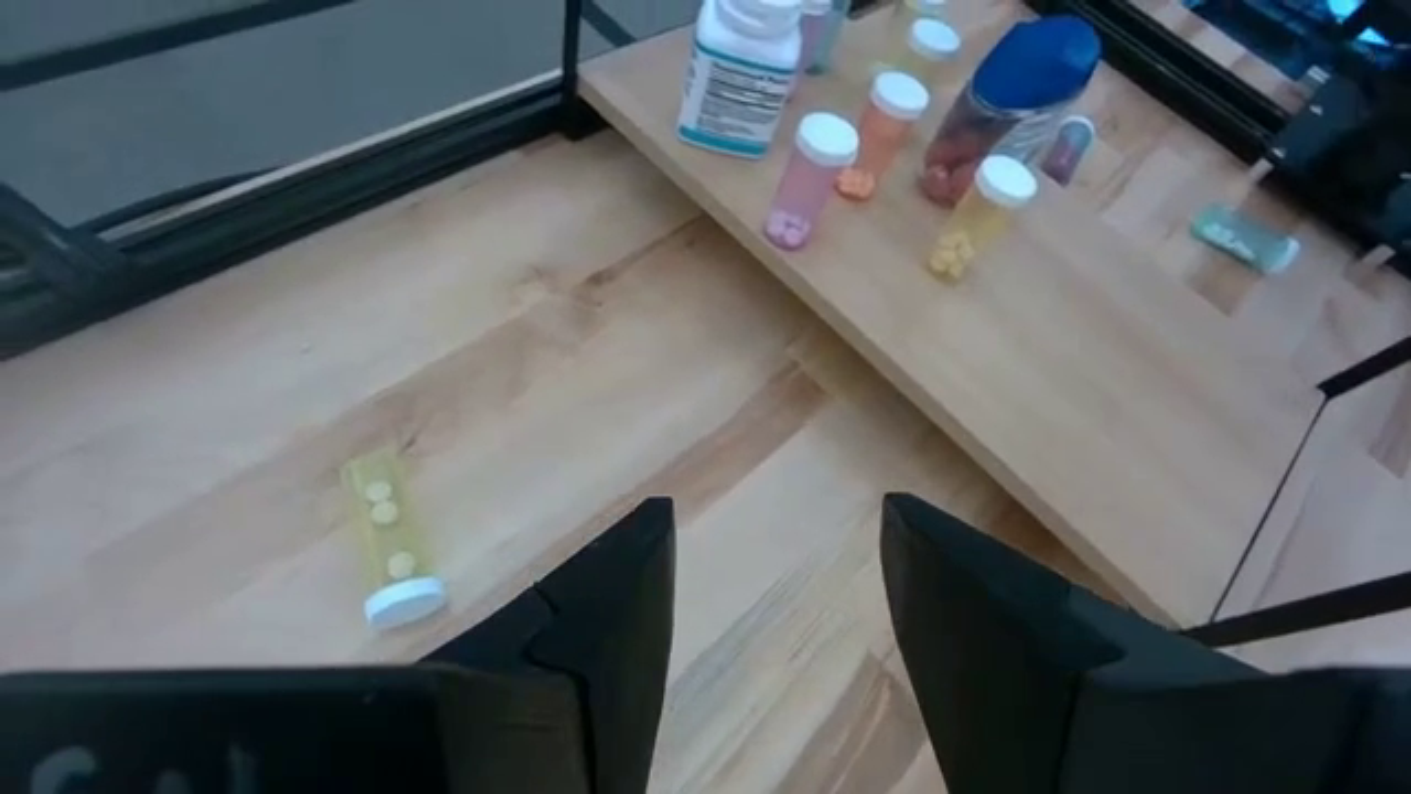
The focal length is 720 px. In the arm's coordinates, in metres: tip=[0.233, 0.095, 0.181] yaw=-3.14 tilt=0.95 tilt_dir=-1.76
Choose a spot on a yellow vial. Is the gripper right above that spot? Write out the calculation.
Yellow vial: pixel (1002, 190)
Going straight down, the gripper lands at: (610, 724)
Gap right in the picture: about 0.139 m
Gap up in the picture: about 0.203 m
Picture right, in the arm's axes = (cos(yaw), sin(yaw)) = (cos(-3.14), sin(-3.14)) = (-1.000, -0.002)
Picture up, in the arm's axes = (-sin(yaw), cos(yaw)) = (0.002, -1.000)
Move = gap right * picture right + gap up * picture up = 0.139 * (-1.000, -0.002) + 0.203 * (0.002, -1.000) = (-0.139, -0.203) m
Goal = tip + move = (0.233, 0.095) + (-0.139, -0.203) = (0.094, -0.108) m
Length of the move = sqrt((-0.139)^2 + (-0.203)^2) = 0.246 m
Lined up (within 0.02 m)? 0.246 >= 0.02, so no
